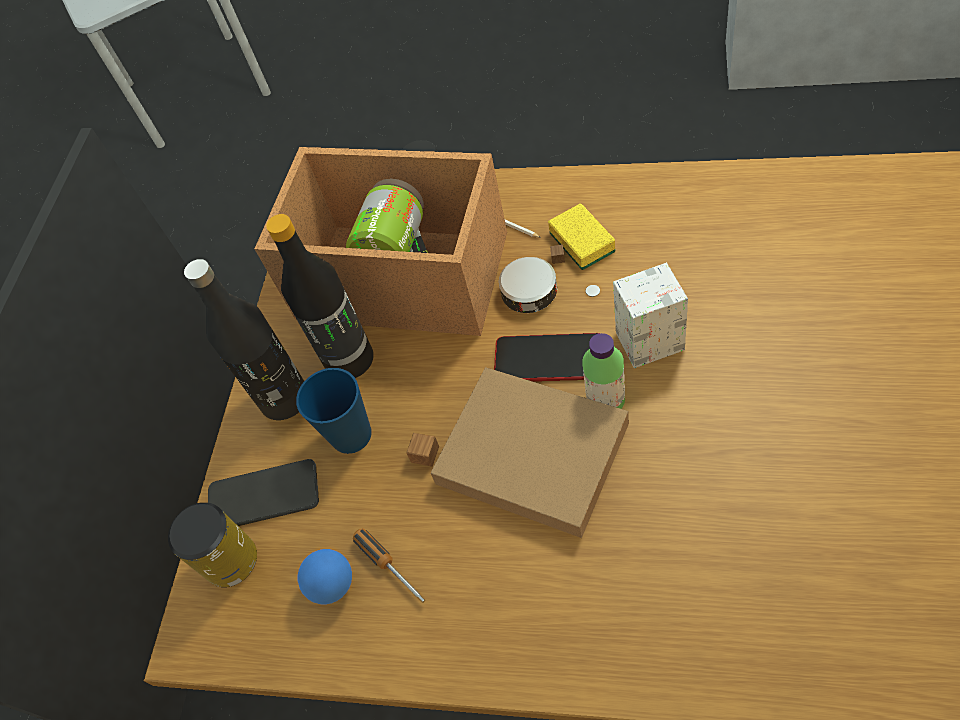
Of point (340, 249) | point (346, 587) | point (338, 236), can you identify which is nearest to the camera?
point (346, 587)

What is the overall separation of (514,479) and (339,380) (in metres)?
0.272

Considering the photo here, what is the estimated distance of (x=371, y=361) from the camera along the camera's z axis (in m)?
1.289

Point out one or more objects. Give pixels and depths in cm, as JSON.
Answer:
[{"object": "box", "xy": [532, 450], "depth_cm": 113.0}]

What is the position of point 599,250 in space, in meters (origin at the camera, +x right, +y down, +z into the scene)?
(0.179, -0.164, 1.307)

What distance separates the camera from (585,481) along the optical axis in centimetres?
109.4

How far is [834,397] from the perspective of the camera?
1142 mm

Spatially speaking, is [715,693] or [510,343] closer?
[715,693]

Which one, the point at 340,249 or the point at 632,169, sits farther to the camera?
the point at 632,169

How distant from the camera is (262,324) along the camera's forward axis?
1125mm

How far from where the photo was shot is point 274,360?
1.167m

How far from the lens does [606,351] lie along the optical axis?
3.526 ft

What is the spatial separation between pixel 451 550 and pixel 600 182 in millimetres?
653

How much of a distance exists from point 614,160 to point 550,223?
3.936 ft

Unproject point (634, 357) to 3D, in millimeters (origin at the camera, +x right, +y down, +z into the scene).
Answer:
(211, -3, 1191)

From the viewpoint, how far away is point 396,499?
3.817ft

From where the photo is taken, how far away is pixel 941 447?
1.082m

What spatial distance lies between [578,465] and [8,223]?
2.344 metres
